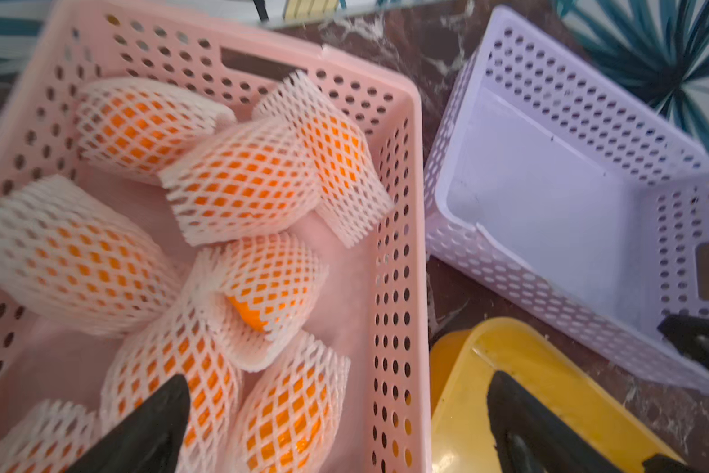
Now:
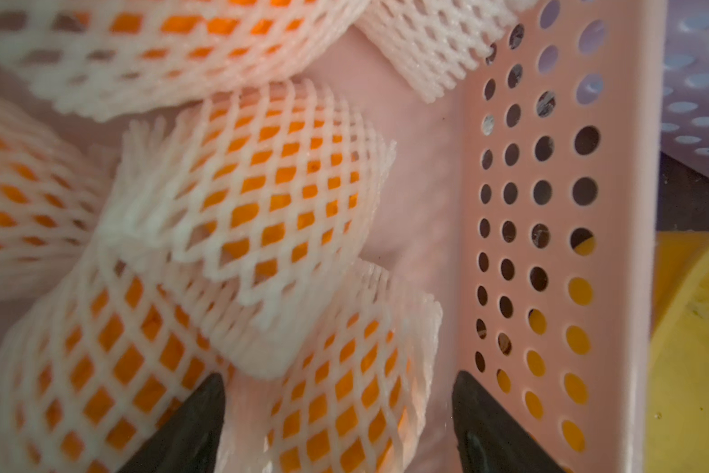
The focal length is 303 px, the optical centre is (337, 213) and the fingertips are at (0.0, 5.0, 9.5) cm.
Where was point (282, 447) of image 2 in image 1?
[263, 418]
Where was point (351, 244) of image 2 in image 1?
[300, 313]
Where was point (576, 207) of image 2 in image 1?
[404, 302]
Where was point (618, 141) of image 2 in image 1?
[413, 272]
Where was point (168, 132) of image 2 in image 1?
[222, 252]
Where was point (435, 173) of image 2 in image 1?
[353, 286]
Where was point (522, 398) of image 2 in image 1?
[391, 419]
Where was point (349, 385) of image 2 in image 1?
[300, 385]
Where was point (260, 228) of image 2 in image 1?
[267, 293]
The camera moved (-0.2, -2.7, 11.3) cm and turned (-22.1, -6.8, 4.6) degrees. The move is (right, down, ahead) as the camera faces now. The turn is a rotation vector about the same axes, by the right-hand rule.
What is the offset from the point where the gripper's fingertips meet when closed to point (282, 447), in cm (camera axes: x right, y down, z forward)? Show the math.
Same point in image 1: (263, 418)
Lens distortion: small
Without the rotation = (263, 418) rotated by (22.1, 6.8, -4.6) degrees = (318, 278)
Shift in y = 278 - 447 = -169 px
Pixels from centre = 278 - 213 = 65 px
Depth = (focal length * move down - pixels from centre * move ahead) / shift = (303 * (-2.7) - 65 * 11.3) / (-169) = (-818.1 - 734.5) / (-169) = -1552.6 / (-169) = 9.2 cm
Right of the camera ~ -1.7 cm
Down from the camera ~ 6.6 cm
From the fingertips = (right, down, depth) - fingertips = (-1.7, 6.6, 9.2) - (0.0, 5.0, 9.5) = (-1.7, 1.6, -0.3) cm
Would closing now pinch that exact spot? maybe
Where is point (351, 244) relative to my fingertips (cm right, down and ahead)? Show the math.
Same point in image 1: (300, 313)
Lens distortion: small, but non-square pixels can throw off triangulation
Depth ~ 10.0 cm
Right of the camera = (x - centre x) * depth / focal length = (351 - 337) * 10.0 / 303 = 0.5 cm
Down from the camera = (y - centre y) * depth / focal length = (244 - 213) * 10.0 / 303 = 1.0 cm
From the fingertips = (right, down, depth) - fingertips = (0.5, 1.0, 10.0) - (0.0, 5.0, 9.5) = (0.5, -4.0, 0.5) cm
Would closing now pinch that exact spot? no
